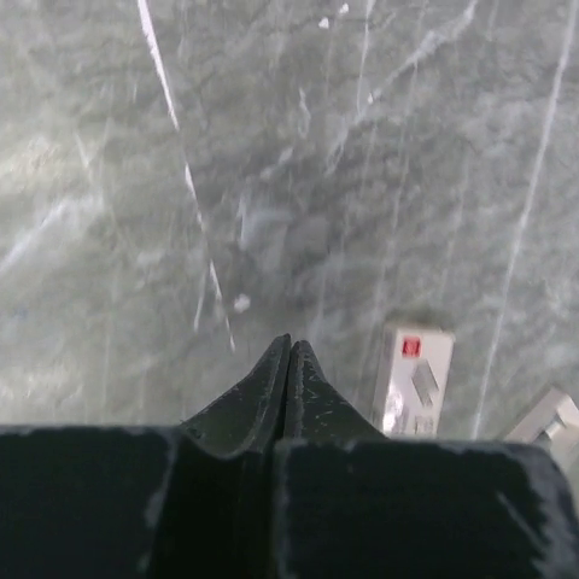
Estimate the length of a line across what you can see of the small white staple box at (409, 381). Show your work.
Actual size ≈ 3.3 cm
Edges: (378, 376), (446, 387)
Apparent size = √((446 - 378)² + (387 - 376)²) = 69 px
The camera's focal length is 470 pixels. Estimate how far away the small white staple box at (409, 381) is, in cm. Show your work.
Distance from the camera = focal length × actual size / apparent size = 470 × 3.3 / 69 = 22.5 cm
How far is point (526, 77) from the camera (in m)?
0.227
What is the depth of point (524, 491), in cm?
3.2
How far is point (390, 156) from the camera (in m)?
0.214
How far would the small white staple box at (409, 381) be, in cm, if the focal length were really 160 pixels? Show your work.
Distance from the camera = focal length × actual size / apparent size = 160 × 3.3 / 69 = 7.7 cm
